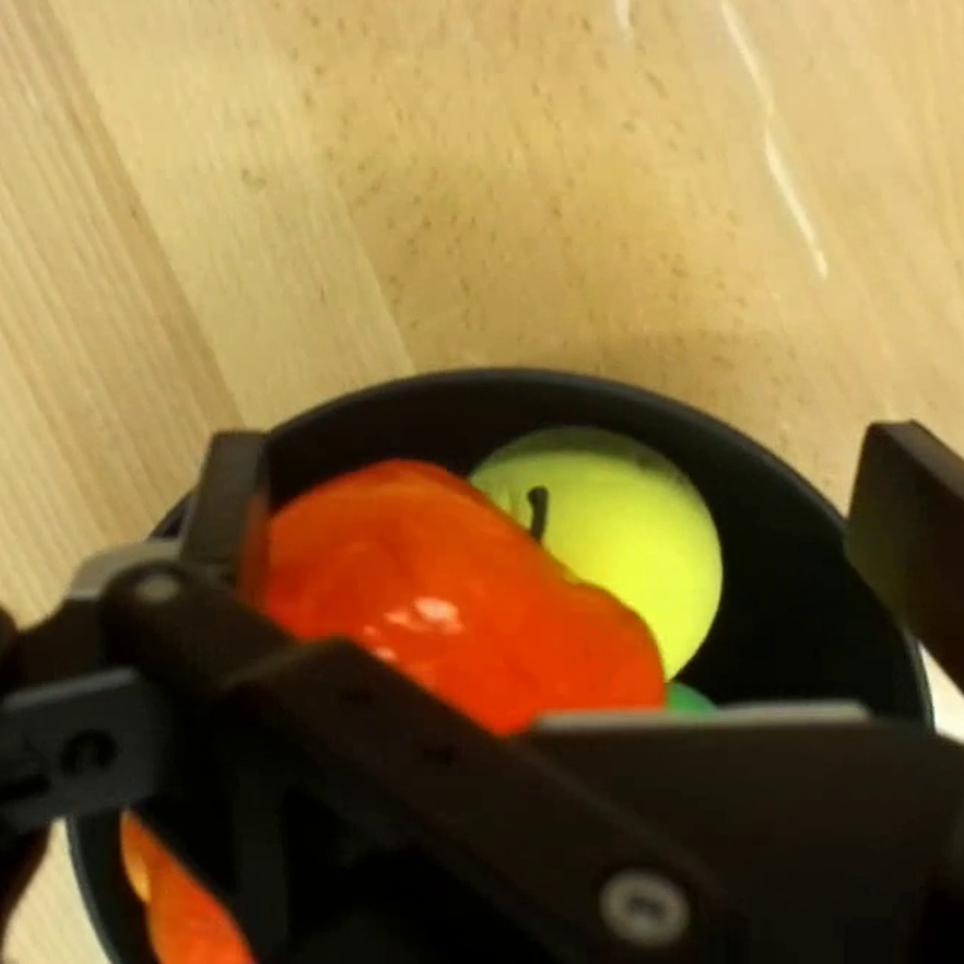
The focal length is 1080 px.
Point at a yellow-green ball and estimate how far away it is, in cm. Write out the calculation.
Location: (624, 519)
Edges: (532, 433), (714, 612)
Apparent span = √((714 − 532)² + (612 − 433)²) = 255 px
True span ≈ 6.0 cm
Depth = focal length × true span / apparent span = 1080 × 6.0 / 255 = 25.4 cm
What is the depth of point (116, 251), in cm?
27.1
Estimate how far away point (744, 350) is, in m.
0.269
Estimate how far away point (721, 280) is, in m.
0.267
